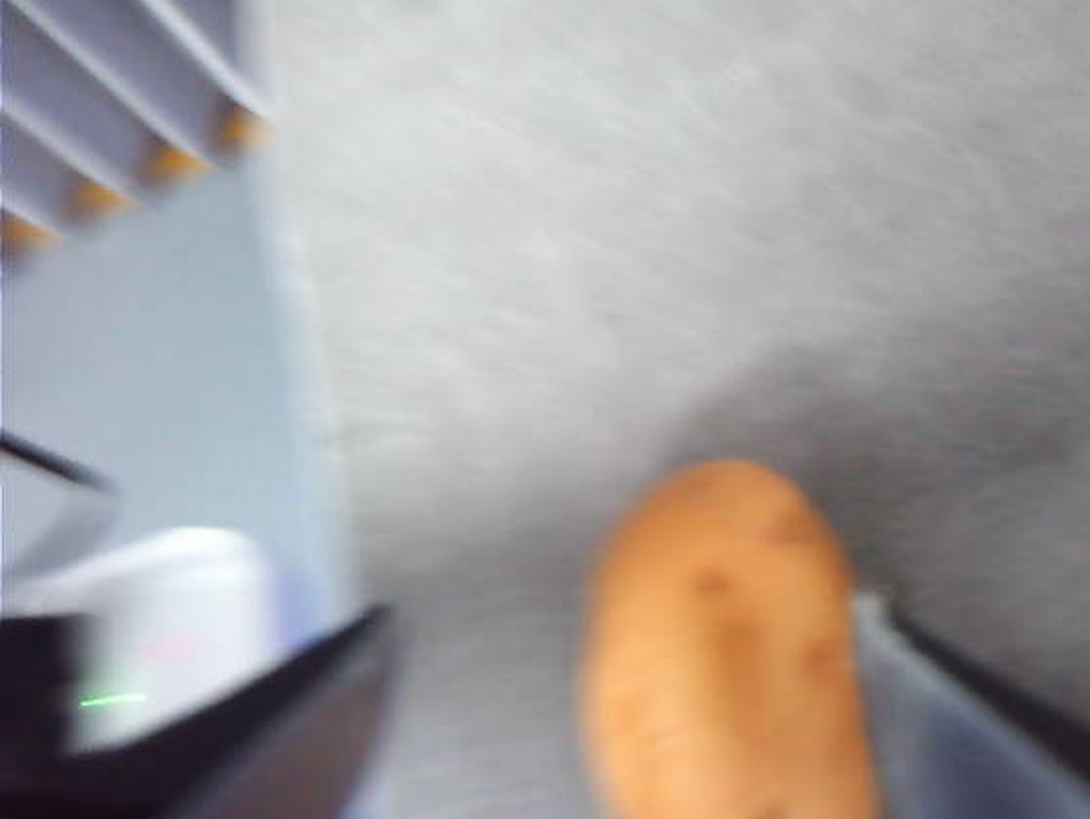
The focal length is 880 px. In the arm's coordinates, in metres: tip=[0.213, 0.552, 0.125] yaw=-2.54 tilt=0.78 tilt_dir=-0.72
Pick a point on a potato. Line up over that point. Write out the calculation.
Potato: at (727, 679)
Going straight down, the gripper lands at: (682, 657)
Error right in the picture: about 0.008 m
Error up in the picture: about -0.004 m
Picture right, in the arm's axes = (cos(yaw), sin(yaw)) = (cos(-2.54), sin(-2.54)) = (-0.824, -0.566)
Picture up, in the arm's axes = (-sin(yaw), cos(yaw)) = (0.566, -0.824)
Move = error right * picture right + error up * picture up = 0.008 * (-0.824, -0.566) + (-0.004) * (0.566, -0.824) = (-0.009, -0.001) m
New position = tip + move = (0.213, 0.552) + (-0.009, -0.001) = (0.204, 0.551) m
Distance to move = sqrt((-0.009)^2 + (-0.001)^2) = 0.009 m
Already lined up (within 0.02 m)? 0.009 < 0.02, so yes
